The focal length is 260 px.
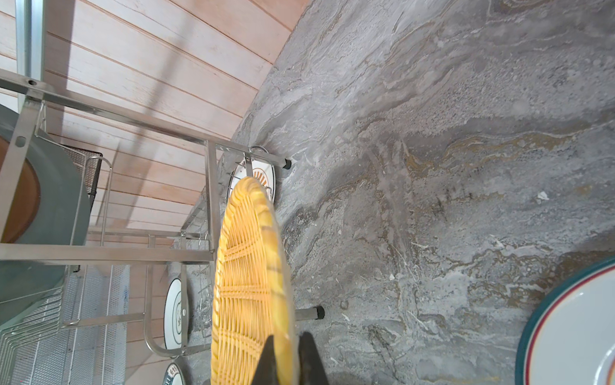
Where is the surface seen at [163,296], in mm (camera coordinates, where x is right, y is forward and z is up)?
(-519, 881, -347)

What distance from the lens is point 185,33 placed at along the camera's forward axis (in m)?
0.477

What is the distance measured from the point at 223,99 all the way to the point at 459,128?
1.623 feet

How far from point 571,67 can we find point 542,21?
47mm

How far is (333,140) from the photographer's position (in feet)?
1.267

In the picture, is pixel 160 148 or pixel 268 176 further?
pixel 160 148

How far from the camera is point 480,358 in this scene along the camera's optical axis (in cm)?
22.5

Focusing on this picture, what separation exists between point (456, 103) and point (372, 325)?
0.777 feet

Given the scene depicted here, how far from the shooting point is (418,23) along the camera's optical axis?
1.041 ft

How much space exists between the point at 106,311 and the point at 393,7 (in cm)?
90.7

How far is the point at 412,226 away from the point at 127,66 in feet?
1.852

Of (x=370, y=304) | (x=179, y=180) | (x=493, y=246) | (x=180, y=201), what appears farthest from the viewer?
(x=180, y=201)

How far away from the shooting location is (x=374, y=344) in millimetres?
291

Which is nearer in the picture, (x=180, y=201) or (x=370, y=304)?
(x=370, y=304)

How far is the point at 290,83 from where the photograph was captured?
0.490 m

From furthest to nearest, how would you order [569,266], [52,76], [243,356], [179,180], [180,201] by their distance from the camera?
1. [180,201]
2. [179,180]
3. [52,76]
4. [569,266]
5. [243,356]

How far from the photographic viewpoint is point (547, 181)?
0.707 ft

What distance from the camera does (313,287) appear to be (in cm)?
37.0

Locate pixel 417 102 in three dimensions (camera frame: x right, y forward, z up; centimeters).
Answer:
(12.0, 30.2, 9.3)

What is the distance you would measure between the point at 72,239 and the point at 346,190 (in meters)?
0.306

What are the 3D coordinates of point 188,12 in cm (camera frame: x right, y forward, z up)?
(-21.3, 45.6, 30.1)

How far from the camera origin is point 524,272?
0.707 feet

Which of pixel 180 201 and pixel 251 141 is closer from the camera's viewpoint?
pixel 251 141
